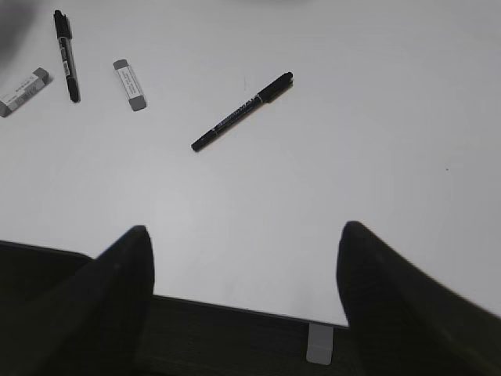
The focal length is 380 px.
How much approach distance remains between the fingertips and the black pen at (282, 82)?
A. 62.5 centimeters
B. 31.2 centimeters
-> B.
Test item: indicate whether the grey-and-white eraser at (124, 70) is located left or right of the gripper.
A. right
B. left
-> B.
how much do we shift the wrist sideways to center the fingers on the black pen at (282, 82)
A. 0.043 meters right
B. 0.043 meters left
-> A.
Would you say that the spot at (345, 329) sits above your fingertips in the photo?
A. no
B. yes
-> A.
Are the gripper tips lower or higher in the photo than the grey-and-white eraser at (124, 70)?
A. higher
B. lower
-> B.
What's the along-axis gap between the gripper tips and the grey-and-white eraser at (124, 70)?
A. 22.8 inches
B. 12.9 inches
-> B.
